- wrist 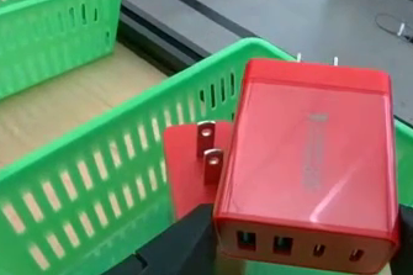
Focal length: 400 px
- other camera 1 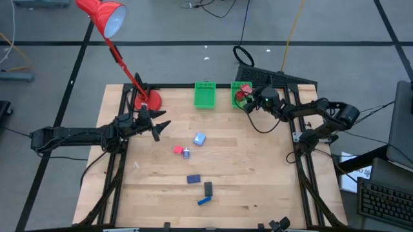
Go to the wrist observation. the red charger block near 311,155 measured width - 4 centimetres
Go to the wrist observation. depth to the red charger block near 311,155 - 11 centimetres
